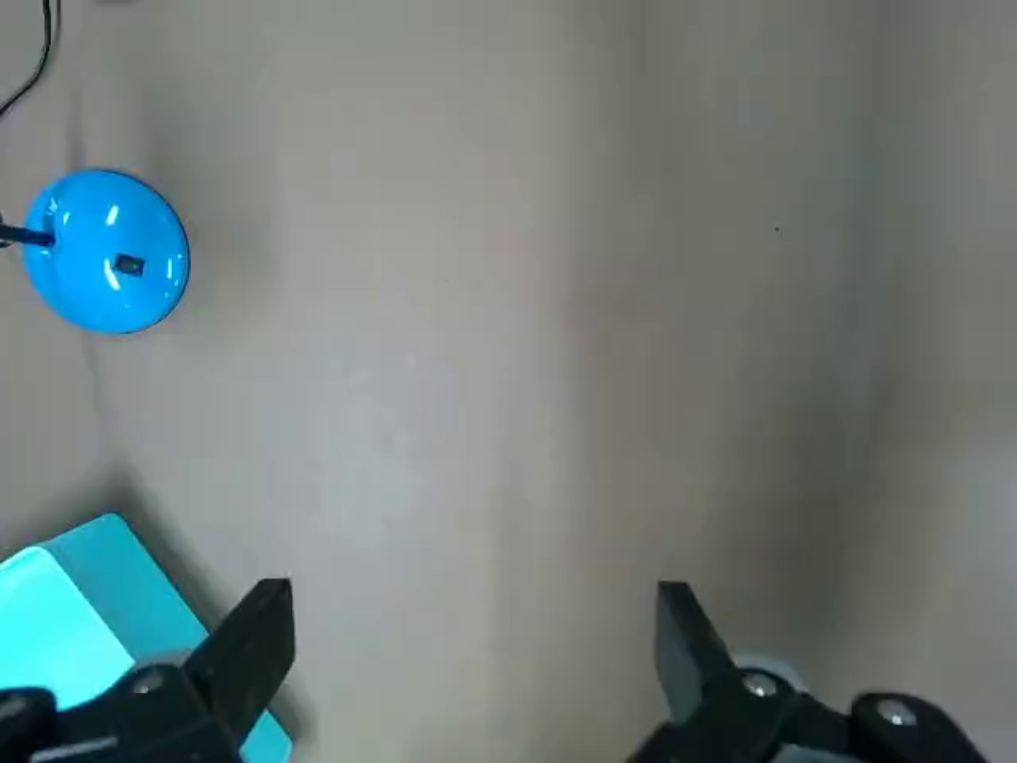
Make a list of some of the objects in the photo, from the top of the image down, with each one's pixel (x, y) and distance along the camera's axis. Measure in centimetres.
- blue round lamp base: [116, 261], 52.0 cm
- turquoise box: [86, 604], 49.7 cm

